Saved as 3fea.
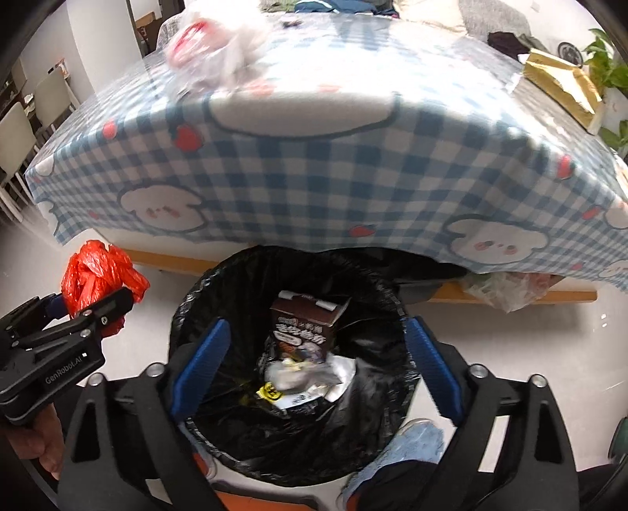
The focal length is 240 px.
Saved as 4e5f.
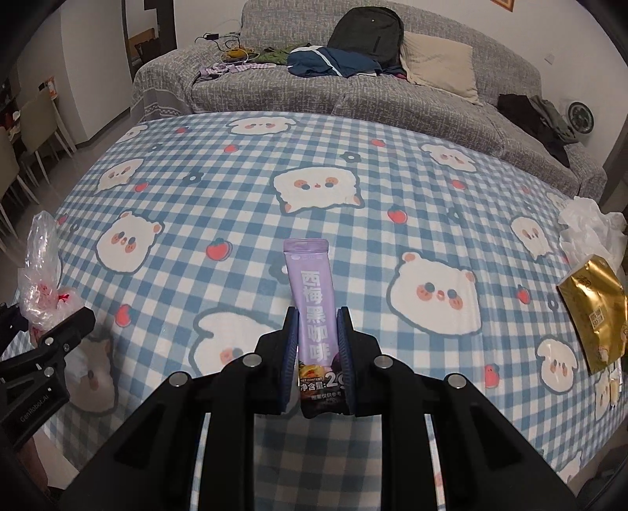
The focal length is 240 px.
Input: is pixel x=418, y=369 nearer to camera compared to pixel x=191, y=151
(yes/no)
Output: yes
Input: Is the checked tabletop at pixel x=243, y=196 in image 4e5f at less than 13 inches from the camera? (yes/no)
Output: yes
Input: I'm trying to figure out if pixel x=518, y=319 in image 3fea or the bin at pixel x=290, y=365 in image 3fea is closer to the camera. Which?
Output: Looking at pixel x=518, y=319 in image 3fea and the bin at pixel x=290, y=365 in image 3fea, the camera sits closer to the bin at pixel x=290, y=365 in image 3fea.
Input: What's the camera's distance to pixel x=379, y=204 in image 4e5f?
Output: The z-distance from the camera to pixel x=379, y=204 in image 4e5f is 10.3 inches.
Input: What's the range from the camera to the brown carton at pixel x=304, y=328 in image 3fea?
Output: The z-distance from the camera to the brown carton at pixel x=304, y=328 in image 3fea is 13.1 inches.
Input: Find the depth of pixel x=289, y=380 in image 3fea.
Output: Seen from the camera, pixel x=289, y=380 in image 3fea lies at a depth of 15.0 inches.
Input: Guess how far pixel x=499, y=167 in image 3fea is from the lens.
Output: The z-distance from the camera to pixel x=499, y=167 in image 3fea is 4.6 inches.
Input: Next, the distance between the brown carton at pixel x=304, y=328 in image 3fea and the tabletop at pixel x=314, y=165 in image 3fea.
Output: A string stretched from the brown carton at pixel x=304, y=328 in image 3fea to the tabletop at pixel x=314, y=165 in image 3fea would measure 9.8 inches.
